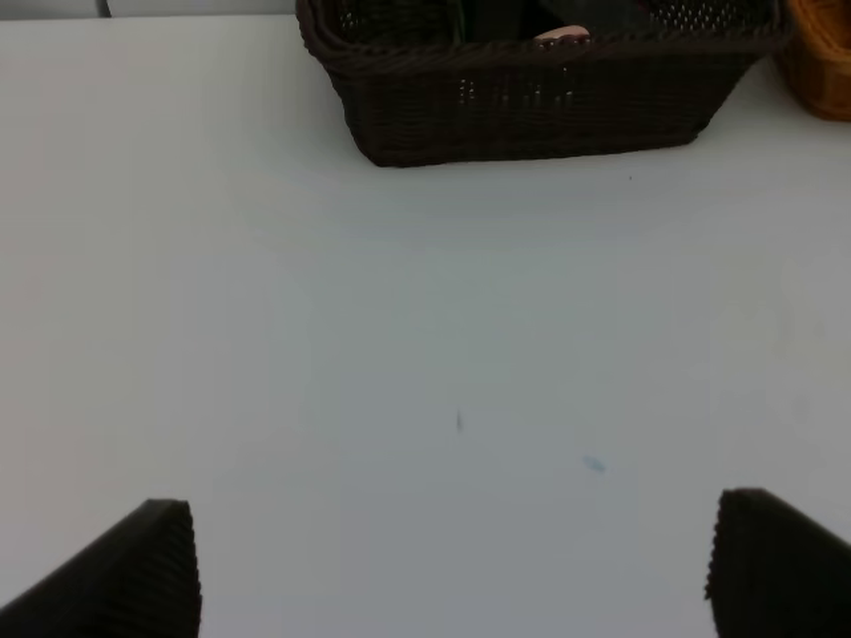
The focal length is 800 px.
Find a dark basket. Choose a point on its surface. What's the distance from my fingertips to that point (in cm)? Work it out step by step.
Where the fingertips would meet: at (455, 520), depth ≈ 12.4 cm
Dark basket: at (532, 100), depth ≈ 49.1 cm
Forward = object depth - fingertip depth = 49.1 - 12.4 = 36.7 cm
Right of the fingertips ≈ 5.7 cm
Down from the fingertips ≈ -16.6 cm
Distance = sqrt(forward^2 + right^2 + down^2) = sqrt(36.7^2 + 5.7^2 + (-16.6)^2) = 40.7 cm
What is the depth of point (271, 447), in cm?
41.6
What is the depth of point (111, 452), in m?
0.409
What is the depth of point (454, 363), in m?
0.453
